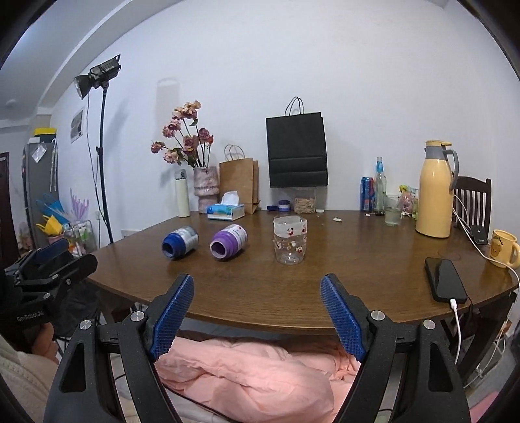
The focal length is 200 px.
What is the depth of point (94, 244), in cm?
154.0
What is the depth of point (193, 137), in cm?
83.0
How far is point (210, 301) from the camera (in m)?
0.291
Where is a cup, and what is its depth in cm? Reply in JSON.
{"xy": [289, 240], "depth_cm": 38.7}
